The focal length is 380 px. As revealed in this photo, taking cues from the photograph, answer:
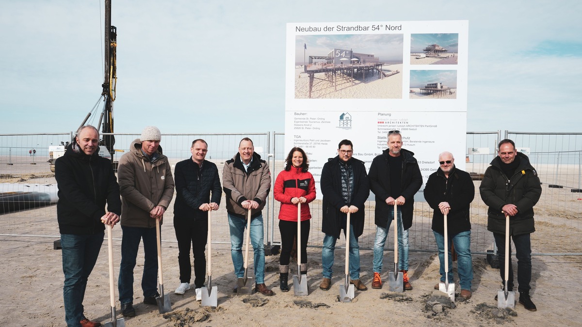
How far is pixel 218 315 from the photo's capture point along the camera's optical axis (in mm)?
4027

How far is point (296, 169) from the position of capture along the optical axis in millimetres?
4789

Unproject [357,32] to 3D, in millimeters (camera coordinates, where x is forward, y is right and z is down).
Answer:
(6273, 1087, -2149)

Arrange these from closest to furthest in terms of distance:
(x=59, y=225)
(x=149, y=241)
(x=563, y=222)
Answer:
(x=59, y=225) < (x=149, y=241) < (x=563, y=222)

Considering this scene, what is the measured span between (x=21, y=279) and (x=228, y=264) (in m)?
2.78

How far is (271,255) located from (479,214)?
7.70 metres

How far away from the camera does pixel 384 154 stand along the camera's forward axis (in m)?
4.95

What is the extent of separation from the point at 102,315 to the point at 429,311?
3.50 meters

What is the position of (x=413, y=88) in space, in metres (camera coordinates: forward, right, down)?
(6.18, 1.99, -1.22)

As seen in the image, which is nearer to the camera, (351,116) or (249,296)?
(249,296)

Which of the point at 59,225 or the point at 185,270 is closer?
the point at 59,225

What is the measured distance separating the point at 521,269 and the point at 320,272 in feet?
8.48

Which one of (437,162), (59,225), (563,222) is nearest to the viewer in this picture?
(59,225)

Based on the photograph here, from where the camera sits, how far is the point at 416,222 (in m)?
10.1

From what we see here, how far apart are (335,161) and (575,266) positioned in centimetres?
446

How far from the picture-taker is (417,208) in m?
13.4

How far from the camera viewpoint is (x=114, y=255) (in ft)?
20.8

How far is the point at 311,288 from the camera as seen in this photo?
4969 mm

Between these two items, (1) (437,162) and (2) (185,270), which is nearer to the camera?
(2) (185,270)

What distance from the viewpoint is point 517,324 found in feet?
12.6

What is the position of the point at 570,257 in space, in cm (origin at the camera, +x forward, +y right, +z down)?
(657, 480, 162)

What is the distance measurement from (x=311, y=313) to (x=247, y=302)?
0.76 metres

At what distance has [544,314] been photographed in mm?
4133
